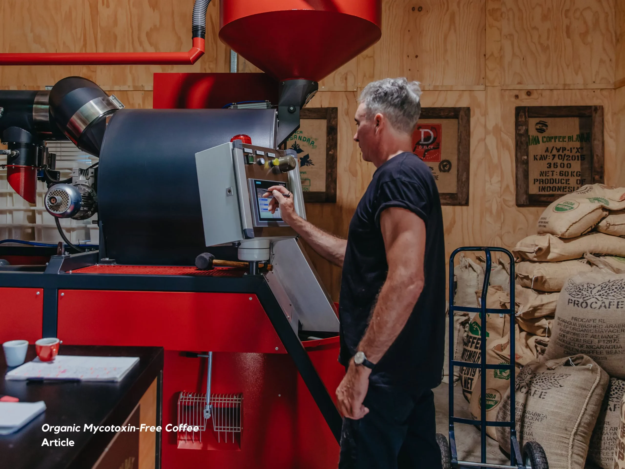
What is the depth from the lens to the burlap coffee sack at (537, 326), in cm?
254.5
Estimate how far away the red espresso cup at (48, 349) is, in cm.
109.6
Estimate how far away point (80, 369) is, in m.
1.048
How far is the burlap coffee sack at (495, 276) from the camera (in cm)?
309.4
